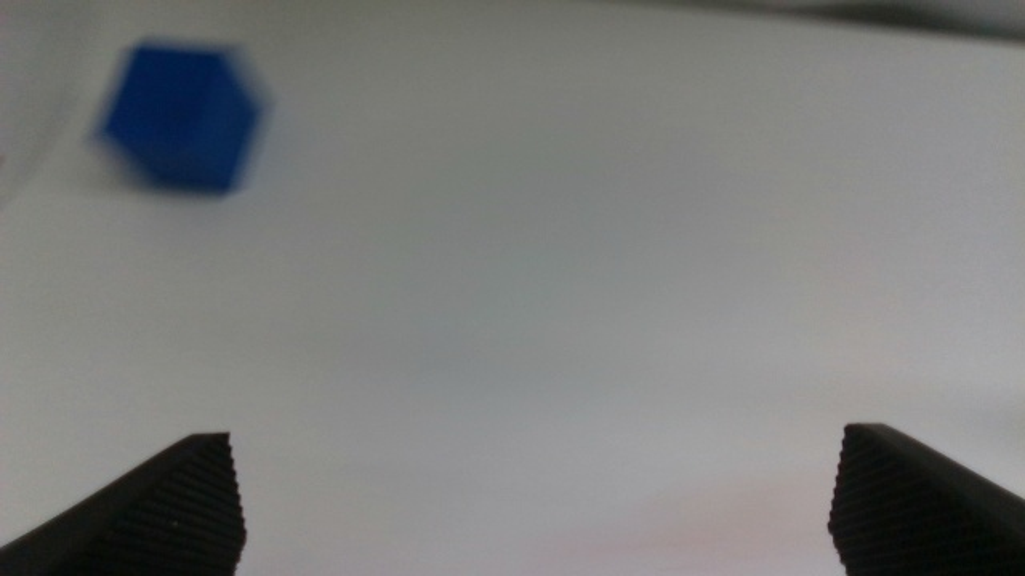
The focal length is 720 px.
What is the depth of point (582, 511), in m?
0.323
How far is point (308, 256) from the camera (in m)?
0.361
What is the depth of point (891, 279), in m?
0.349
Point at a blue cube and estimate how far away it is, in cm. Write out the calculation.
Position in the image: (178, 117)
Endpoints: (160, 186), (203, 48)
Size in pixels = sqrt((203 - 160)^2 + (186 - 48)^2) = 145 px
Physical size ≈ 7.3 cm
Distance = focal length * physical size / size in pixels = 720 * 7.3 / 145 = 36.2 cm
